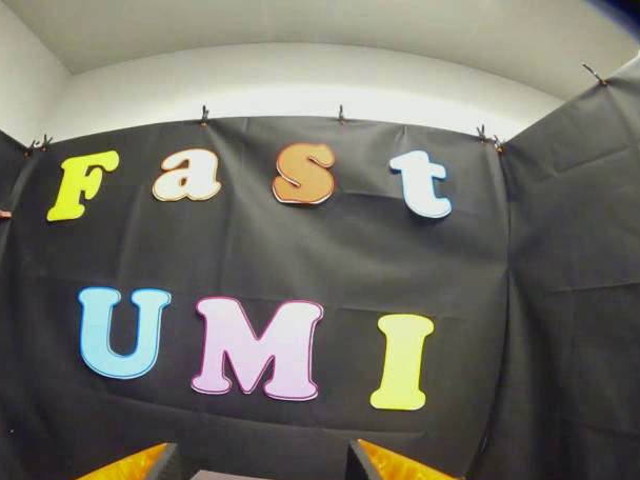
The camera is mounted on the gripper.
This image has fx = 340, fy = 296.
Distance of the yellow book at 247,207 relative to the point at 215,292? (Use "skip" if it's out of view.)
skip
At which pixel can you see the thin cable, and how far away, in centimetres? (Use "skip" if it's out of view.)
skip
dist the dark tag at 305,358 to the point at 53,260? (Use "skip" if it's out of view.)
skip
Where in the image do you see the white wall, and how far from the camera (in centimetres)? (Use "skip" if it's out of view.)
279,79, 146.6 cm
